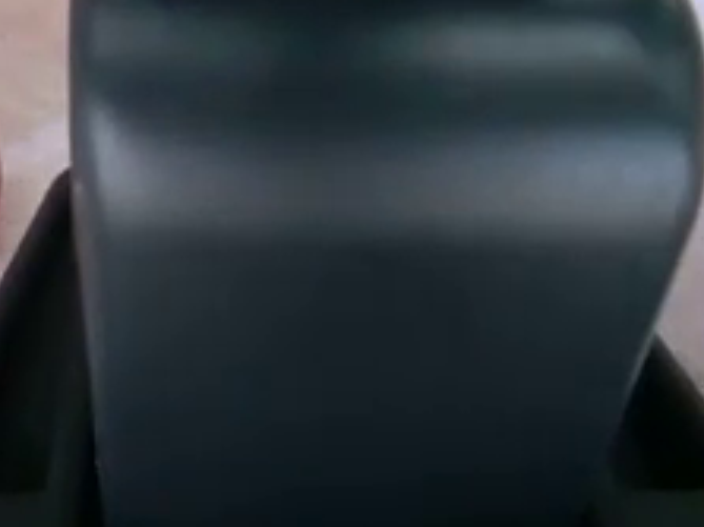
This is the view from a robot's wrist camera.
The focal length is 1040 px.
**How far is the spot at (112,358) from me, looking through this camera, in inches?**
2.5in

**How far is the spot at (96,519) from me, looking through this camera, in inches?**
3.3in

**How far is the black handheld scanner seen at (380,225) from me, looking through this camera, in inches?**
2.3in

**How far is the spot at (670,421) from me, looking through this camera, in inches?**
3.8in

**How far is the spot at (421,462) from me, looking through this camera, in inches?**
2.9in

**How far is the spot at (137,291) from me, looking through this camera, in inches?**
2.4in

